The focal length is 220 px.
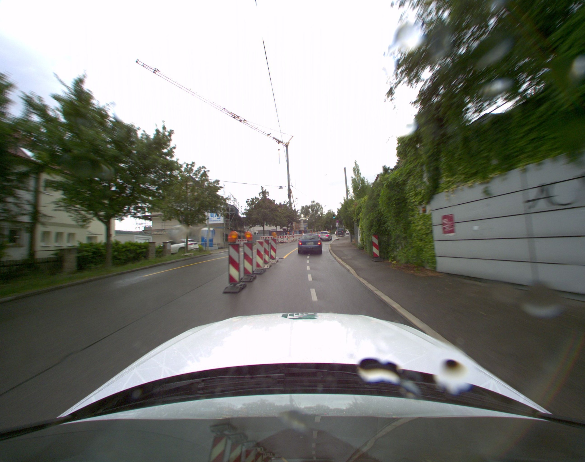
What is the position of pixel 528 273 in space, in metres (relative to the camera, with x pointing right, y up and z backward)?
(4.60, -0.87, -4.35)

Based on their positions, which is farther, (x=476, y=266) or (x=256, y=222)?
(x=256, y=222)

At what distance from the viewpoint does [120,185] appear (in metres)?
10.0

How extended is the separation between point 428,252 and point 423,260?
17.8 inches

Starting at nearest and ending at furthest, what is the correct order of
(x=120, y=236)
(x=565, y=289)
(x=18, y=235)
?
(x=565, y=289)
(x=18, y=235)
(x=120, y=236)

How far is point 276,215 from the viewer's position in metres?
34.5

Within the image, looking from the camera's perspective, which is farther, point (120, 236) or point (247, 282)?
point (120, 236)

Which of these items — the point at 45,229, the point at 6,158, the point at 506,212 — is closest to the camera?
the point at 506,212

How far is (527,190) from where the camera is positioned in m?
4.31

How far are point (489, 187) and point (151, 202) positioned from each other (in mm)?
13811

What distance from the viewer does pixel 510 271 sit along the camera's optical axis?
4.66 m

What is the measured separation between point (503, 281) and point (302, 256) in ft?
31.6

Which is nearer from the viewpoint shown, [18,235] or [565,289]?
[565,289]

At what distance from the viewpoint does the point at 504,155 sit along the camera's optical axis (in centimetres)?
470

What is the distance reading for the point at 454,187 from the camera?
19.9 feet

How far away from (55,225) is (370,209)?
16884 mm

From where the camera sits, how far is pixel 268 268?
9571 mm

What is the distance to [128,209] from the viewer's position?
10.6 metres

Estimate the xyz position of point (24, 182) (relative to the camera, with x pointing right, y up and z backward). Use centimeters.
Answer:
(-891, 151, -716)

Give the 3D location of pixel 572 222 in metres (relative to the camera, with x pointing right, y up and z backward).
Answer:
(4.63, 0.11, -3.68)

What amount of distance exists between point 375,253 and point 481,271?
4925mm

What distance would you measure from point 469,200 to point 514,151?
136 cm

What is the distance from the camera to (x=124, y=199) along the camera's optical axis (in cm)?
1052
